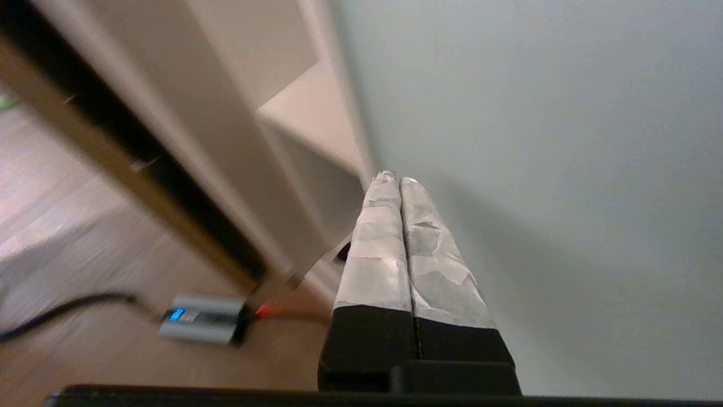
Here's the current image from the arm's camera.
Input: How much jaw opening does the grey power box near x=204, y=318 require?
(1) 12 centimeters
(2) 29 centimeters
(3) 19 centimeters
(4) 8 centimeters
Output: 1
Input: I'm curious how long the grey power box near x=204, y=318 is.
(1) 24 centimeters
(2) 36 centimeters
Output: 1
